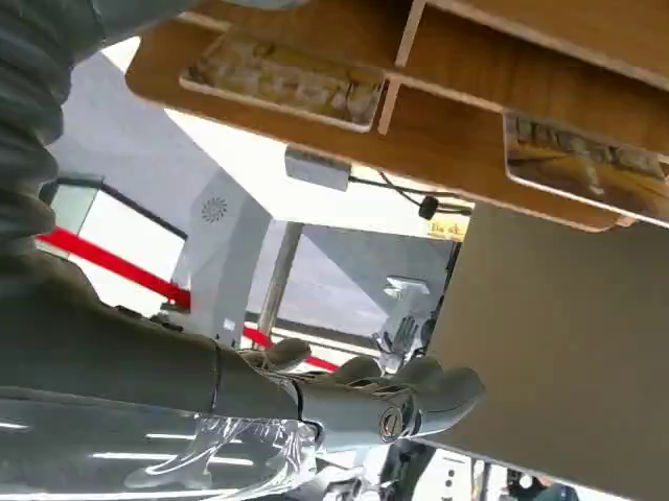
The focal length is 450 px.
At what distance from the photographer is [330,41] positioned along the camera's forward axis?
6.01 inches

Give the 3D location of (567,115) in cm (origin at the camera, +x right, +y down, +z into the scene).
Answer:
(7.9, -4.6, 14.9)

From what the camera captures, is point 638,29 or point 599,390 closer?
point 638,29

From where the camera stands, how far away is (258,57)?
0.480 feet

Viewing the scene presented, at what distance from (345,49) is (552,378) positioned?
0.207m

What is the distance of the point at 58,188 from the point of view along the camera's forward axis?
3366 mm

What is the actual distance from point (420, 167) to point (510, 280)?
15.7 centimetres

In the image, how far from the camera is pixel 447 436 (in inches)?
9.44

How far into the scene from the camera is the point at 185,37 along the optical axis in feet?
0.592

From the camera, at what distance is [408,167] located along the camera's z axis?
177 mm

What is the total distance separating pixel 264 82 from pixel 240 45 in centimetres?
2.2

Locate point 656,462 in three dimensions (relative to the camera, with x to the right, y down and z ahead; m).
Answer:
(0.157, 0.104, 0.208)

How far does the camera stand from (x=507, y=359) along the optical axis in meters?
0.261

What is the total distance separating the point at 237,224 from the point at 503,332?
1.306 metres

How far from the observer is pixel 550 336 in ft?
0.867

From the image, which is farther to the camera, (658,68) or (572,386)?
(572,386)

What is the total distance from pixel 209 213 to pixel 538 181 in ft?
4.898

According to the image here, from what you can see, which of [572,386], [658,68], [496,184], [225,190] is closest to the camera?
[658,68]

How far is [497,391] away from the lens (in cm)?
25.0

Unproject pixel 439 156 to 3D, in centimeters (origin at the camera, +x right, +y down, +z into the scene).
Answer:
(4.2, -3.8, 18.0)

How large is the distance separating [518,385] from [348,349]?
740.4 cm

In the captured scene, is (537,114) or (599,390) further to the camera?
(599,390)

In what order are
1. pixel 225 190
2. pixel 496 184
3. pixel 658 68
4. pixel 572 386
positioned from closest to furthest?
pixel 658 68 < pixel 496 184 < pixel 572 386 < pixel 225 190
